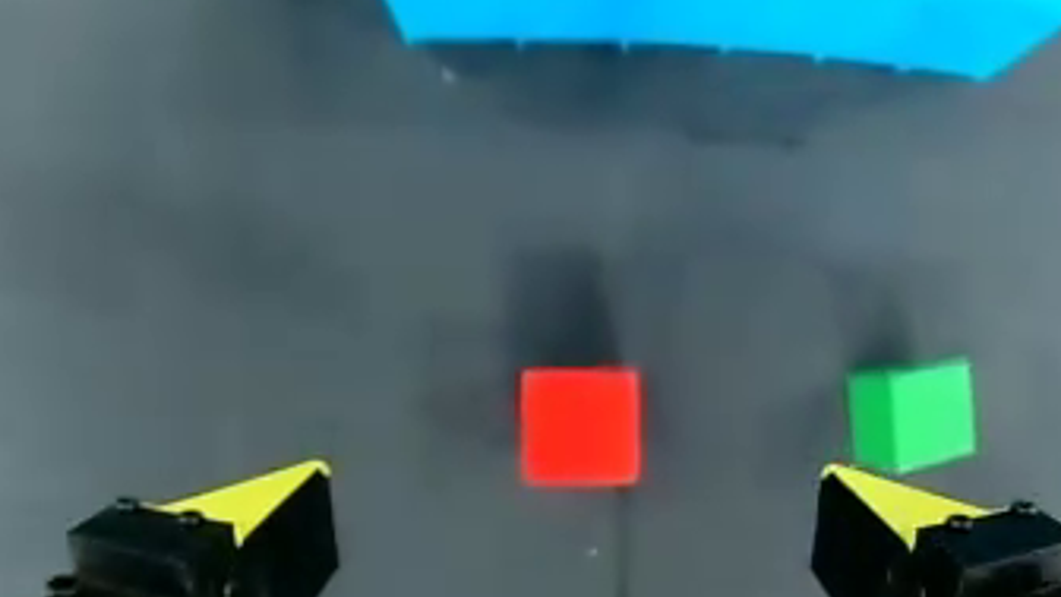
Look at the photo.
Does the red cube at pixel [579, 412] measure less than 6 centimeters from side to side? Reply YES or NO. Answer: YES
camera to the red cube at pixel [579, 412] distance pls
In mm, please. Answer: About 167 millimeters
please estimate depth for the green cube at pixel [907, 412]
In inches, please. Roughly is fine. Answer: About 7 inches
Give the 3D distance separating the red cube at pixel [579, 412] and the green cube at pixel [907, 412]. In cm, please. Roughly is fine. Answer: About 10 centimeters
